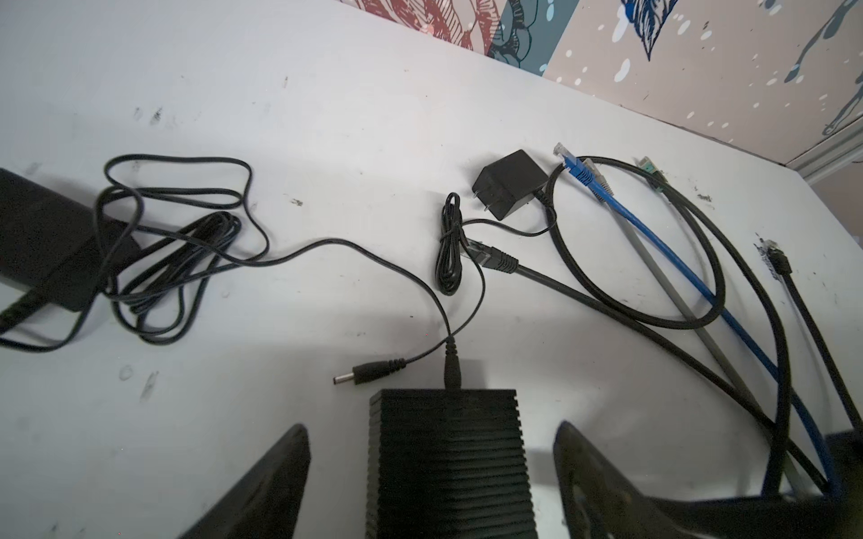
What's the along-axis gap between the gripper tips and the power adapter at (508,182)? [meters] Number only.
0.162

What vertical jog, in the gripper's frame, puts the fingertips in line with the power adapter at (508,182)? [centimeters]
3.7 up

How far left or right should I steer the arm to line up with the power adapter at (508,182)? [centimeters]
6.0 to the right

